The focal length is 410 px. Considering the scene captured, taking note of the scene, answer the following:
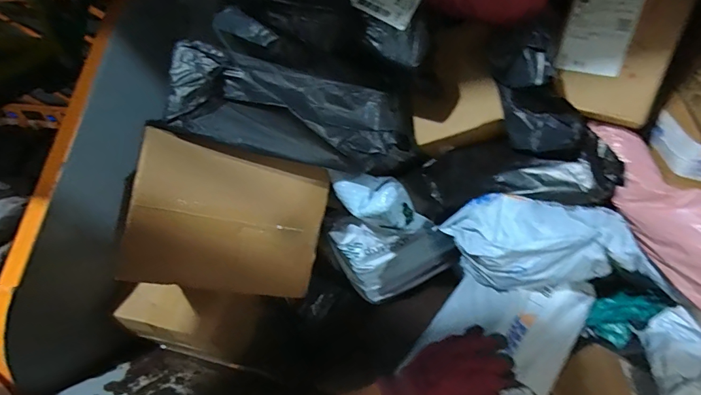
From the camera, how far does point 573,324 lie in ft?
1.735

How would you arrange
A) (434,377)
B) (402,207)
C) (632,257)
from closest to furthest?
(434,377)
(632,257)
(402,207)

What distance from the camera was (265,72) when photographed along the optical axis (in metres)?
0.521

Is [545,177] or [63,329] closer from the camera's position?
[545,177]

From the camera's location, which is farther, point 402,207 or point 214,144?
point 402,207

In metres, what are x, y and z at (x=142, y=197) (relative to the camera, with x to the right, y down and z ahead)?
(-0.266, 0.000, 0.521)

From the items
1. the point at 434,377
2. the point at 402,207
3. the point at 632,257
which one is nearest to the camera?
the point at 434,377

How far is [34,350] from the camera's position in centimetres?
63.3

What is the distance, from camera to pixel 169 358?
709 millimetres

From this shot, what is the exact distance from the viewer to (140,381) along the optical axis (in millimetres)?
646

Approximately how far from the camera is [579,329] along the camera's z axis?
530mm

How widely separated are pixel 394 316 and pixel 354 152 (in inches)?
14.12

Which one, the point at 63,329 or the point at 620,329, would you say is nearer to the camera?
the point at 620,329

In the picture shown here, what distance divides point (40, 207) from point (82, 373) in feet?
0.931

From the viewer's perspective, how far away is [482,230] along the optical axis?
0.534 metres

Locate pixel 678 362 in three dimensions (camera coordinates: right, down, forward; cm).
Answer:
(37.3, 18.8, 46.4)

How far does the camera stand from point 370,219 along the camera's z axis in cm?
57.2

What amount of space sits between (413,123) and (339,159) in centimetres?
16.2

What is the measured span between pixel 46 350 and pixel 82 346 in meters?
0.047

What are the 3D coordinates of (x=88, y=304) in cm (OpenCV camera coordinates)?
(-42.9, 17.5, 66.7)

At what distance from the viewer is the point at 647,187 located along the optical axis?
0.493 m

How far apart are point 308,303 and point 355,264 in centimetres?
14.7

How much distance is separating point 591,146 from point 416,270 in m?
0.357
